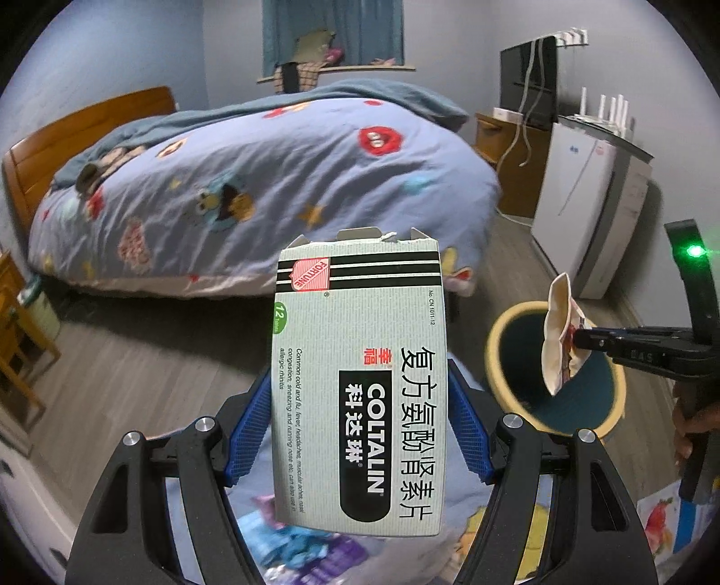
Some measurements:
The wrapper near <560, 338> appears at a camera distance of 181 millimetres.
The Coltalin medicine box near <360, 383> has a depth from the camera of 97 millimetres.
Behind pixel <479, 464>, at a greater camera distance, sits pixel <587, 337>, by 120 millimetres.
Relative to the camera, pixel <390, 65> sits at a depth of 2058 millimetres.
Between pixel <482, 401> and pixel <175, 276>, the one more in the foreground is pixel <482, 401>.
